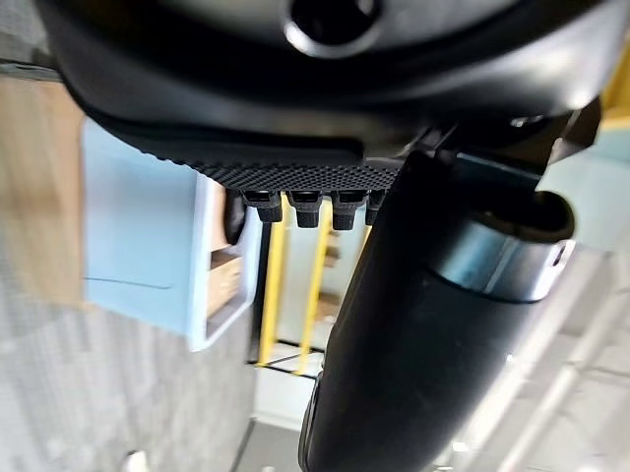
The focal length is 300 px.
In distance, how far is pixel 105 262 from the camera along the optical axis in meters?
0.701

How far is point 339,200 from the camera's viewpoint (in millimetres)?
127

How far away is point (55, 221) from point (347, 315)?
2.815 feet

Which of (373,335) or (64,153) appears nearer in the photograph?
(373,335)

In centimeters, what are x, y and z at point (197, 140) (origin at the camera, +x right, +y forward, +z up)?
(-2.3, 5.3, 1.9)

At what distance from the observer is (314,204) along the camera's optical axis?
0.130 metres

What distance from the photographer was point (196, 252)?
25.08 inches

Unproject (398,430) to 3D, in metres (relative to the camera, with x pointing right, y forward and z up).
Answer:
(0.016, 0.069, -0.042)

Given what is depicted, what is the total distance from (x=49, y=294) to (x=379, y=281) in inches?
39.40

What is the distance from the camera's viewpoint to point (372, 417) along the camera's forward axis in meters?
0.070

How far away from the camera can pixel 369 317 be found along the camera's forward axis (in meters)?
0.062

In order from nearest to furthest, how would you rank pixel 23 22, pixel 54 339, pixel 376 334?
pixel 376 334, pixel 23 22, pixel 54 339

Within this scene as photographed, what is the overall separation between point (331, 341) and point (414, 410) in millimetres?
25

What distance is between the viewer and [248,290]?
3.463ft

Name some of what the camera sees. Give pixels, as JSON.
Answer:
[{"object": "box wall", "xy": [138, 246]}]

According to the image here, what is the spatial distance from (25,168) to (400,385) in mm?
876

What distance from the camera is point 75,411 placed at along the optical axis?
1003 millimetres

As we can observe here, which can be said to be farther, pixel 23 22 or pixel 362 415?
pixel 23 22
